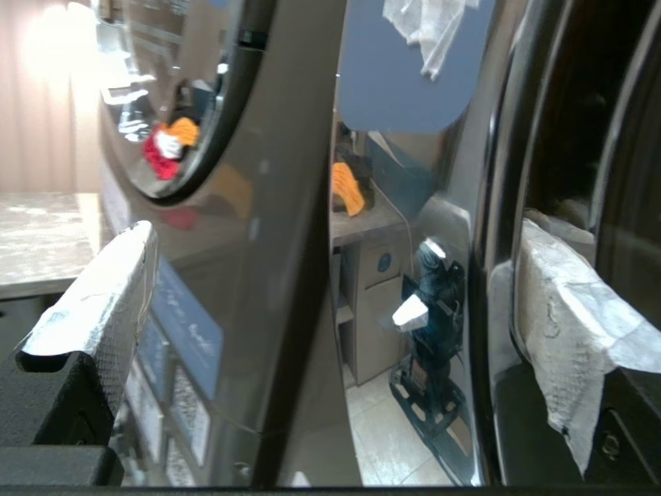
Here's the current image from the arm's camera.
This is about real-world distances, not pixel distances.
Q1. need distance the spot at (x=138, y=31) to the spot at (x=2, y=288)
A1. Around 69 cm

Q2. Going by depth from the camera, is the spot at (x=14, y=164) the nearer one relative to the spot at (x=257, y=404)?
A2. Nope

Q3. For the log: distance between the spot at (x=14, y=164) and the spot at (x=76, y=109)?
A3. Around 23 cm

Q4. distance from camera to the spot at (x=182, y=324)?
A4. Around 48 cm

